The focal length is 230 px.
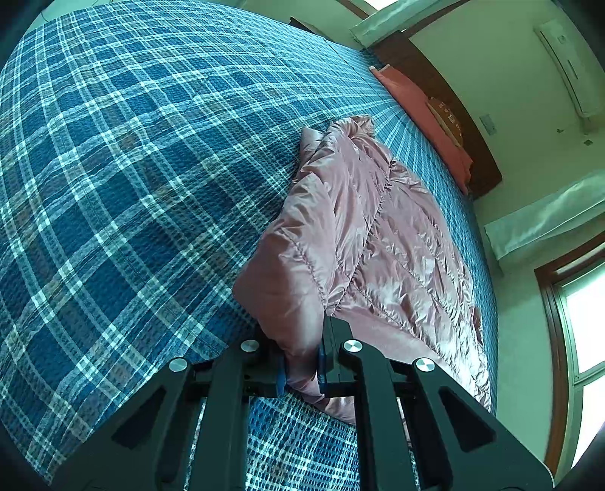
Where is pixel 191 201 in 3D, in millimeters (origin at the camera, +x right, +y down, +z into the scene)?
(-68, -27, 131)

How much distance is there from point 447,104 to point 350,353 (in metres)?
1.921

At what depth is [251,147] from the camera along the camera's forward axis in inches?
7.03

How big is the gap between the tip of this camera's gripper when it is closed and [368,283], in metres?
0.059

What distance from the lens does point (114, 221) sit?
9.5 cm

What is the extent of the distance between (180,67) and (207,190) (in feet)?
0.488

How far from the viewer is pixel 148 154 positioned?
0.390ft

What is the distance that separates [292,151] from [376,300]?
15.4 cm

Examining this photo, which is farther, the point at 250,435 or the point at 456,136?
the point at 456,136

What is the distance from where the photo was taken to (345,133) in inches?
9.14

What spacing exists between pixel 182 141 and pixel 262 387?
158 millimetres

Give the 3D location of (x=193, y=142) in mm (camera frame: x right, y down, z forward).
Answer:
(-78, -74, 143)

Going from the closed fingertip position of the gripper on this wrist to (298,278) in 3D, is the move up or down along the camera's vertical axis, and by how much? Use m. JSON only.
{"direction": "up", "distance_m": 0.022}

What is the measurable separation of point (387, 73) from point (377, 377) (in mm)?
1707

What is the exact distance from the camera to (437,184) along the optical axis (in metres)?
0.668

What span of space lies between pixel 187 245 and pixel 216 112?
123 millimetres

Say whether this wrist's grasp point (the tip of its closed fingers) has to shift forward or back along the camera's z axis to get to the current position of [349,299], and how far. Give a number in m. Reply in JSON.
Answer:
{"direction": "forward", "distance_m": 0.024}

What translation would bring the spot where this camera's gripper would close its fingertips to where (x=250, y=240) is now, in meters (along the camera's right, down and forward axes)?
(-0.034, -0.037, 0.019)

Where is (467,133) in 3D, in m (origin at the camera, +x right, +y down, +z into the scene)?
(1.273, -0.856, 1.302)

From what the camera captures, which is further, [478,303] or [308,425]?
[478,303]

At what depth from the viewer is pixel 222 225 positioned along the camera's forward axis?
0.461 ft

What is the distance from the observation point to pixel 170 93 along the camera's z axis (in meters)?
0.141

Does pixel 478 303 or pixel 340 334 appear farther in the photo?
pixel 478 303

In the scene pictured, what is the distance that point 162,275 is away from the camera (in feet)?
0.347

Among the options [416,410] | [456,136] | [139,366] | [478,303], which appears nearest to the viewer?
[416,410]

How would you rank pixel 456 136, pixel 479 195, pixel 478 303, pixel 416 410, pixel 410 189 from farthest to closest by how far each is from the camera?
1. pixel 479 195
2. pixel 456 136
3. pixel 478 303
4. pixel 410 189
5. pixel 416 410

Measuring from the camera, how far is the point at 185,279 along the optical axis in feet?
0.373
